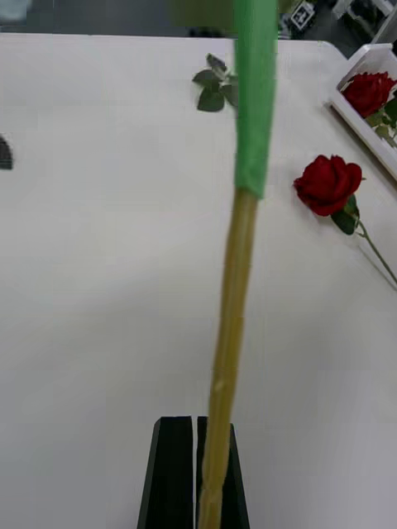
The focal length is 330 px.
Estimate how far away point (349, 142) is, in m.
0.69
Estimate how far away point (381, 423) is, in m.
0.37
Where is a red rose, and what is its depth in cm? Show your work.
Position in the image: (324, 186)
Edges: (308, 164), (347, 198)
Span in pixels = √((347 − 308)² + (198 − 164)²) = 52 px
True span ≈ 7.5 cm
Depth = focal length × true span / span in pixels = 330 × 7.5 / 52 = 47.6 cm
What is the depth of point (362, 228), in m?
0.54
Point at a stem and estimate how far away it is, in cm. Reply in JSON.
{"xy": [364, 232], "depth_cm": 53.2}
